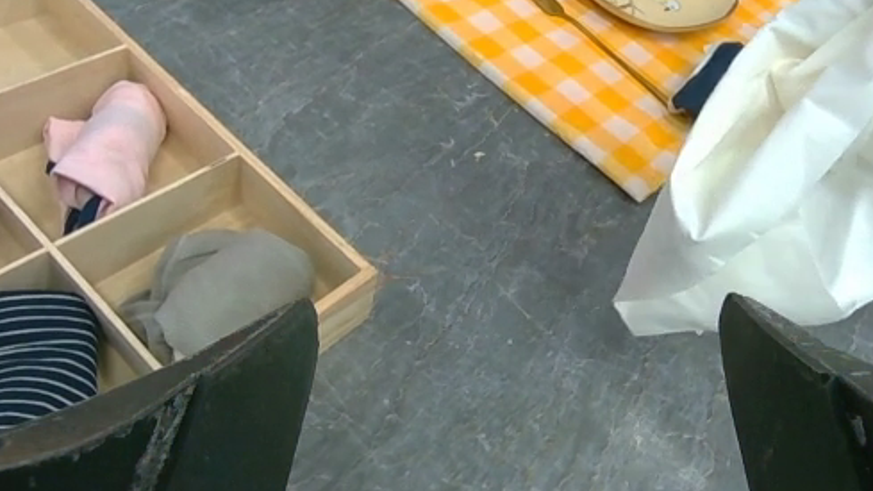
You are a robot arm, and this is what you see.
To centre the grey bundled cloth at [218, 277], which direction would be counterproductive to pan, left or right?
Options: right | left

right

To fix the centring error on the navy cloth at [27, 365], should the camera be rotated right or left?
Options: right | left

left

